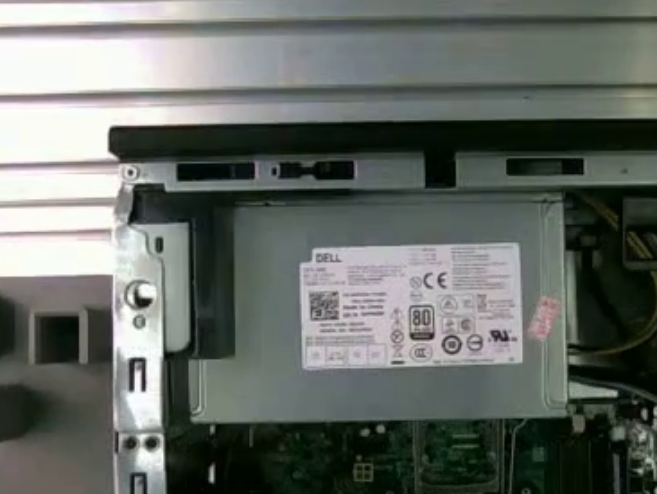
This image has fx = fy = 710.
The real-world length of the white sticker near x=383, y=308 comes to approximately 77 millimetres.
From the image, the width of the white sticker near x=383, y=308 is estimated at 42 millimetres.
The white sticker near x=383, y=308 sits 251 millimetres from the camera.
